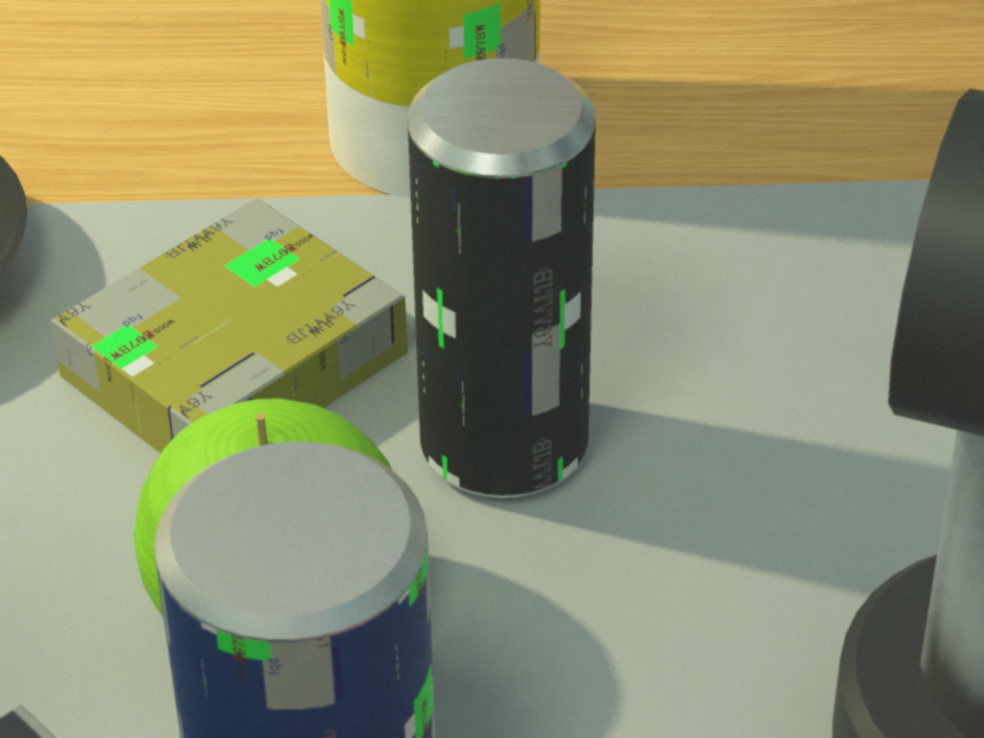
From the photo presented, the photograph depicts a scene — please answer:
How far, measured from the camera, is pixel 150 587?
28.86 inches

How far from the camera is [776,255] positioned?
0.892 metres

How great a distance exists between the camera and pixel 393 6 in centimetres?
86.2

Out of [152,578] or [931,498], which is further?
[931,498]

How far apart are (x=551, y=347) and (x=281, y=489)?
0.148 metres

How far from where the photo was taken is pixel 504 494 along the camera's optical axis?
0.801 m

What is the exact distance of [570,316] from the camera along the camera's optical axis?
763mm

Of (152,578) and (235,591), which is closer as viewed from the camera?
(235,591)

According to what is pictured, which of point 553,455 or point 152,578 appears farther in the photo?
point 553,455

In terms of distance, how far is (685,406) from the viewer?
0.837 meters

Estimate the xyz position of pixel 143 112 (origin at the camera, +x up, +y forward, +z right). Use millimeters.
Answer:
(94, 956, -127)

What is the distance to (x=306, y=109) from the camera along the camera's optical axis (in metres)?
0.957

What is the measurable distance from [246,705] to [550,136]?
0.620 ft

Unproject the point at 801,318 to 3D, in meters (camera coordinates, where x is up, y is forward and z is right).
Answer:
(0.017, 0.868, 0.103)

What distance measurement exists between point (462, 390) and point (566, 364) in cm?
3.2

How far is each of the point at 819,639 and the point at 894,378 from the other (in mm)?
177

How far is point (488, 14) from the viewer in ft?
2.854
